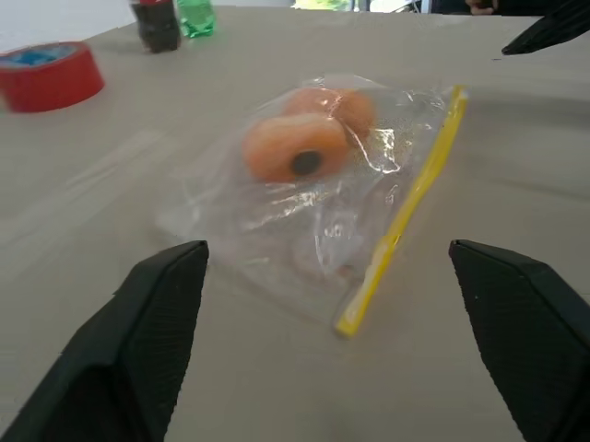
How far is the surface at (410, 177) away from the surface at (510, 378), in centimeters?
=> ~18.0 centimeters
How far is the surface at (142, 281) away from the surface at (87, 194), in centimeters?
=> ~24.6 centimeters
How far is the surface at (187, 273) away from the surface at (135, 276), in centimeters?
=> ~1.3 centimeters
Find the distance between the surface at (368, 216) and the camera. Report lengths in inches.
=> ~8.5 inches
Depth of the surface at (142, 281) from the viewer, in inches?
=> ~2.8 inches
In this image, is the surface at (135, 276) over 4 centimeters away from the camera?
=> yes
